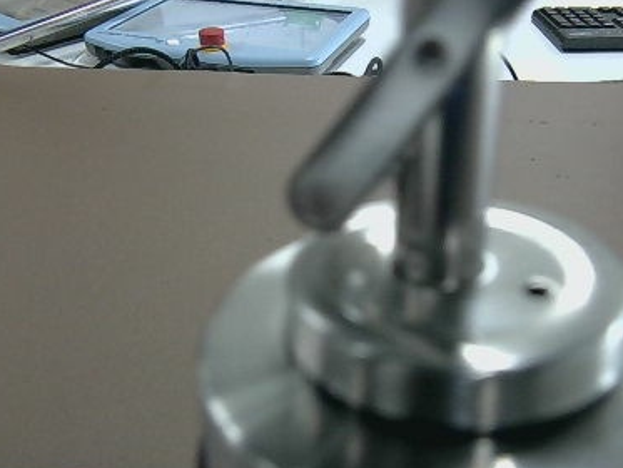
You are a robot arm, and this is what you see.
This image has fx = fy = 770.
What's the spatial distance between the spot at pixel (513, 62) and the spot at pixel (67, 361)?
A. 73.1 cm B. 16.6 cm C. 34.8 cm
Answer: A. 73.1 cm
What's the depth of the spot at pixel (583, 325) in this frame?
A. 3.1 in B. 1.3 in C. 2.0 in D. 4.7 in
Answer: D. 4.7 in
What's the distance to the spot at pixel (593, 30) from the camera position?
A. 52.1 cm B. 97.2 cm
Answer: B. 97.2 cm
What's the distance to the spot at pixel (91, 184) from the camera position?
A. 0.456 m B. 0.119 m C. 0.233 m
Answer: A. 0.456 m
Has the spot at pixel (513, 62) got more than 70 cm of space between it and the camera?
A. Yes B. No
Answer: A. Yes
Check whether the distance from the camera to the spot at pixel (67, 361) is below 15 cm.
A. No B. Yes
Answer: A. No
